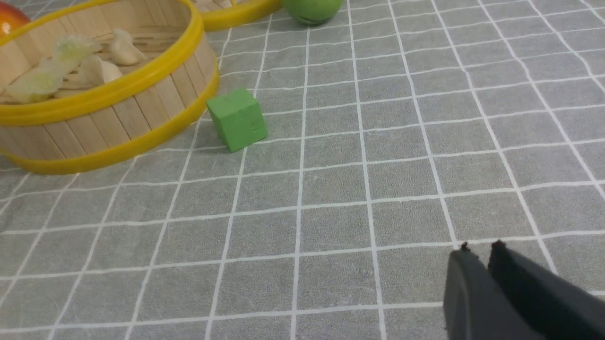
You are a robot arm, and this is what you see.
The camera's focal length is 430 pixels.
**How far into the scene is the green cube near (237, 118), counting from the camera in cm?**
Maybe 34.1 centimetres.

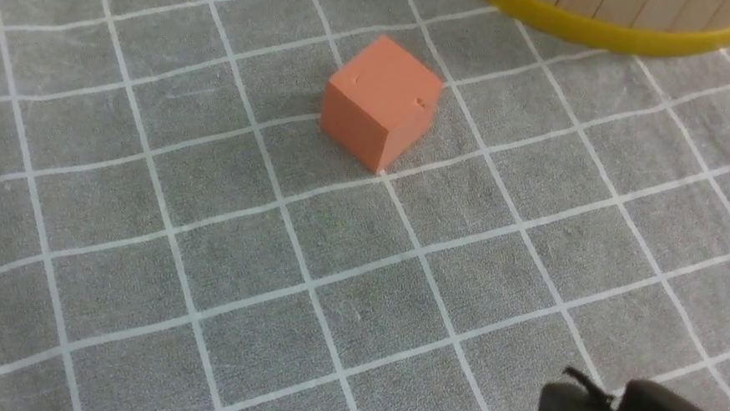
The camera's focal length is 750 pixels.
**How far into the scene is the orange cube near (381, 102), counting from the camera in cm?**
Maybe 31.4 centimetres.

